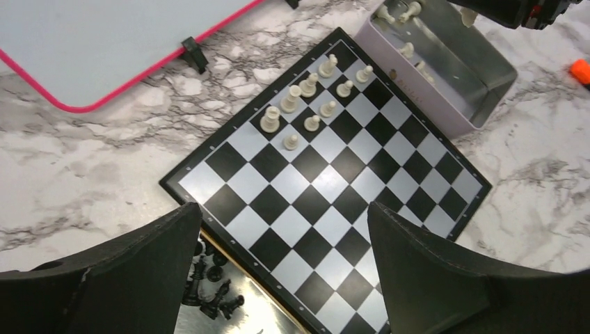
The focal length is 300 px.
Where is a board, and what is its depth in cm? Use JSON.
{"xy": [283, 198], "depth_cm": 31.8}
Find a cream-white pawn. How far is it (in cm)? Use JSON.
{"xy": [289, 101], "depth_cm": 31.2}
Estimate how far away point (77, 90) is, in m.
0.271
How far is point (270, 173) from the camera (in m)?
0.320
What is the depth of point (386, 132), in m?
0.361
